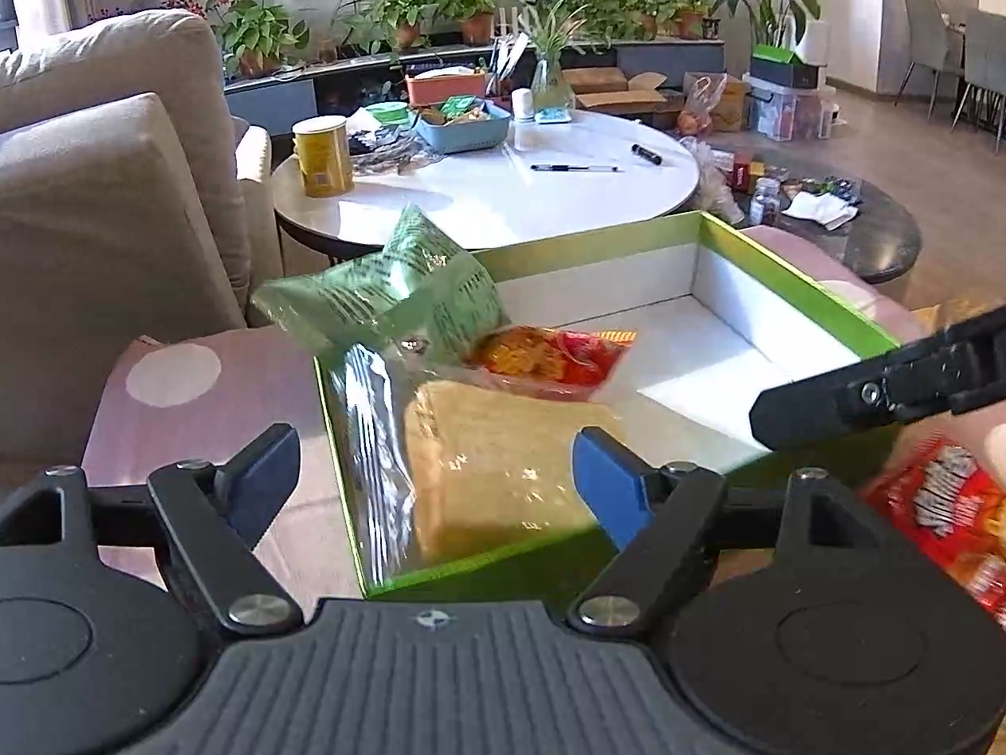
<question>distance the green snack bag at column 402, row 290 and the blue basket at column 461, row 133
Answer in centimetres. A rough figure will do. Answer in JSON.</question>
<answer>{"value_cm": 83}</answer>
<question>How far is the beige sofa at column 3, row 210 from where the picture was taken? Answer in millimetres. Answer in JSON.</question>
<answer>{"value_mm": 370}</answer>
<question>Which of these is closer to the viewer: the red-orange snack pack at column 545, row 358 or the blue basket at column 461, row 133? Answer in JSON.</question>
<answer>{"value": "red-orange snack pack"}</answer>
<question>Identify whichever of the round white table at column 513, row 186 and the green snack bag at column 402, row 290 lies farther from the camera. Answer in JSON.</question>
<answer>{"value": "round white table"}</answer>
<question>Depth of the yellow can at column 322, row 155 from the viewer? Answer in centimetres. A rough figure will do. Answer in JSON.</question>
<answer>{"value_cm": 92}</answer>
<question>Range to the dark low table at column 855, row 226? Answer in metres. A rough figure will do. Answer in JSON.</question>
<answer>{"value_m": 0.89}</answer>
